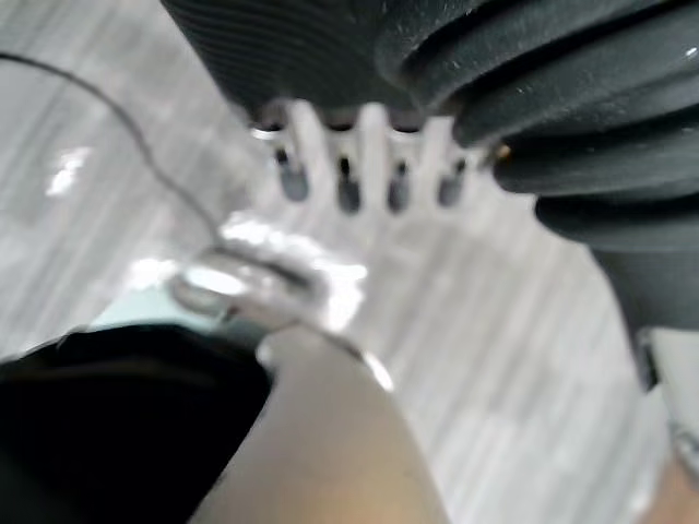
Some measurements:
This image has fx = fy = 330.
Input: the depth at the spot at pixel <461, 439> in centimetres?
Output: 75.2 cm
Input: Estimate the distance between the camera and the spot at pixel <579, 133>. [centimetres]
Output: 6.3 cm
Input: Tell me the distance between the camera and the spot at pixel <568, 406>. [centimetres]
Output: 83.6 cm
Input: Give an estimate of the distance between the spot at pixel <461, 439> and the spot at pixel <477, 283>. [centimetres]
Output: 35.7 cm
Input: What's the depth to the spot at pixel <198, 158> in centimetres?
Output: 52.2 cm
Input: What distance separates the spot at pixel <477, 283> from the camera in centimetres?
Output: 70.6 cm
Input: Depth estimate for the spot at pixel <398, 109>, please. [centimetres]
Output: 9.2 cm
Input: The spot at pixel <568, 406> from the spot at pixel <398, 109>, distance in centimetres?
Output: 97.8 cm
